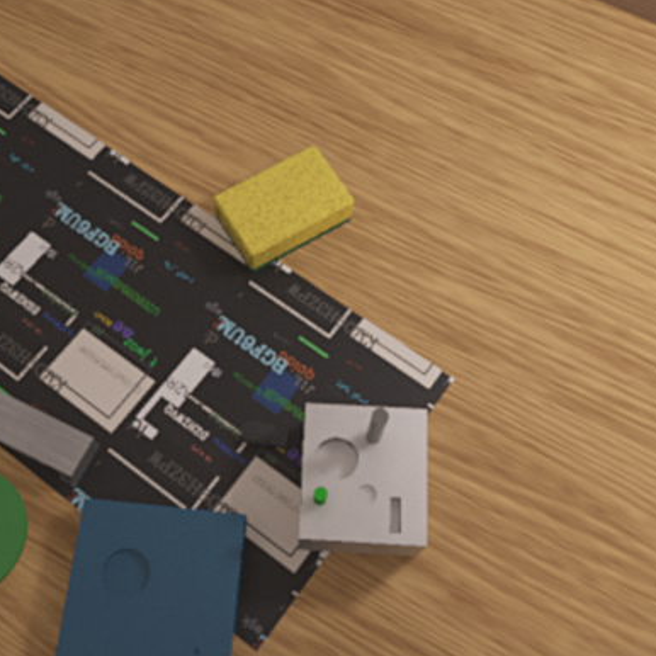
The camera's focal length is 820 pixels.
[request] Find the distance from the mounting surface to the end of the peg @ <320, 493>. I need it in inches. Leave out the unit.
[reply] 0.7
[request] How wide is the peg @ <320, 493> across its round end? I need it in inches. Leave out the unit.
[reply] 0.3
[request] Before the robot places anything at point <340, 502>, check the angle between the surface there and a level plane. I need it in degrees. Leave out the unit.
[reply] 0
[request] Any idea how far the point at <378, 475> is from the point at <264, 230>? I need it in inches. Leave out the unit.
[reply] 8.0
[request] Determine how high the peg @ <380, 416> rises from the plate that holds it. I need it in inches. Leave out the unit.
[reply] 1.8
